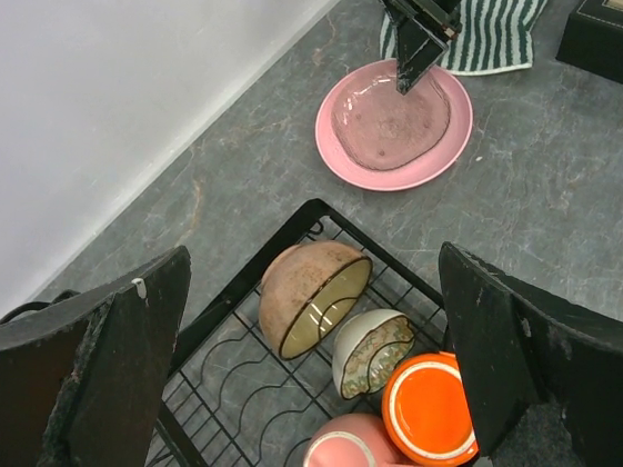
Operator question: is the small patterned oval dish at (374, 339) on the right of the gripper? yep
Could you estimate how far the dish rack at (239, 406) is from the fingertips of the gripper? 38.8 cm
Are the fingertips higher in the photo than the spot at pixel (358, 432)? yep
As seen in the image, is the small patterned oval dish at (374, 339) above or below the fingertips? below
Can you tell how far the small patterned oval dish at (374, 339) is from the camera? 40.3 cm
